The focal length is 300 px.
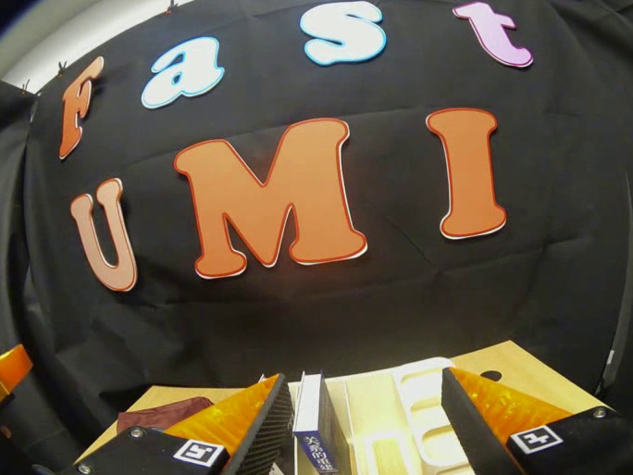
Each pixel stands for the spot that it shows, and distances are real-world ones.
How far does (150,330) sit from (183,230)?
359 millimetres

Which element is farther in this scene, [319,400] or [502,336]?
[502,336]

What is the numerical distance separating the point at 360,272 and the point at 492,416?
530 millimetres

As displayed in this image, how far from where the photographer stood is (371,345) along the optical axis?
26.01 inches

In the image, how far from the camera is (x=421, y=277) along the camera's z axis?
23.93 inches

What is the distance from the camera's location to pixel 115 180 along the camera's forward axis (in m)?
0.598

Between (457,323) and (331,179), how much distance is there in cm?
49.0

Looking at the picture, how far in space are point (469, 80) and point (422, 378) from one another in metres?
0.699

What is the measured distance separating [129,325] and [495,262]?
0.987m

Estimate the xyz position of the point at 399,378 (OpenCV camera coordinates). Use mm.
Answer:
(129, 260, 419)

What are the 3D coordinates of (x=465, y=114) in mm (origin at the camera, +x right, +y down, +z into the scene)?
(307, -304, 527)

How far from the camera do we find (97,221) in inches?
24.96

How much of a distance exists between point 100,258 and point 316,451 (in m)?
0.738

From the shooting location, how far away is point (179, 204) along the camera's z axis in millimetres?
591

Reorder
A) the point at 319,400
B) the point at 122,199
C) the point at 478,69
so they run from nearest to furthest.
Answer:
1. the point at 319,400
2. the point at 478,69
3. the point at 122,199

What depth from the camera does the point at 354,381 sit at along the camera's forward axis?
0.446 meters

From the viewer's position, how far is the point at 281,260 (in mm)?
604

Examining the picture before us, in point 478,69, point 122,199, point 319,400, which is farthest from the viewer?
point 122,199

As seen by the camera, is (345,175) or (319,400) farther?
(345,175)

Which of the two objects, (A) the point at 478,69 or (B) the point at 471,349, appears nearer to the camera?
(A) the point at 478,69

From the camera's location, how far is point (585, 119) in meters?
0.499

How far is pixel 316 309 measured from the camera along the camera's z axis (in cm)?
63.9

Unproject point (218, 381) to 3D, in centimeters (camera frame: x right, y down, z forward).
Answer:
(-29.3, 46.2, 73.0)
